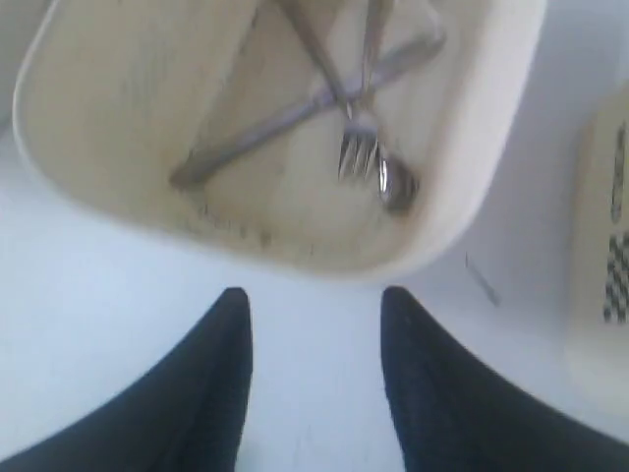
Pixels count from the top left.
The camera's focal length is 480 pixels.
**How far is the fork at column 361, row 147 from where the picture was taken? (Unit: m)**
Roughly 0.342 meters from the viewpoint.

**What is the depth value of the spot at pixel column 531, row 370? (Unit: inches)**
Estimated at 11.9 inches.

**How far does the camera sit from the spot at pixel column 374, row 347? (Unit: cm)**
About 30.9 centimeters from the camera.

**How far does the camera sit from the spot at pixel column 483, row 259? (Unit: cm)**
The camera is 32.2 centimeters from the spot at pixel column 483, row 259.

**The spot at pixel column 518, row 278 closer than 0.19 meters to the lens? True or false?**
false

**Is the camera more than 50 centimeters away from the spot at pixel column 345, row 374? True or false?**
false

